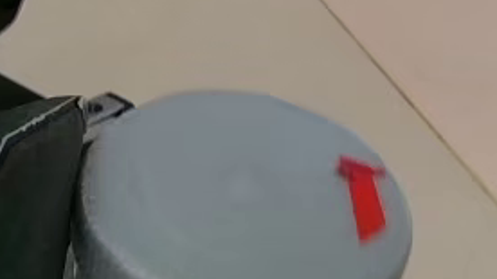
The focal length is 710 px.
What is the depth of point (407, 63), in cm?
46.7
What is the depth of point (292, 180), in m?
0.10
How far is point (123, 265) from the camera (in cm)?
8.3
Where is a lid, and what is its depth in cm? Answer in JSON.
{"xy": [243, 227], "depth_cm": 9.0}
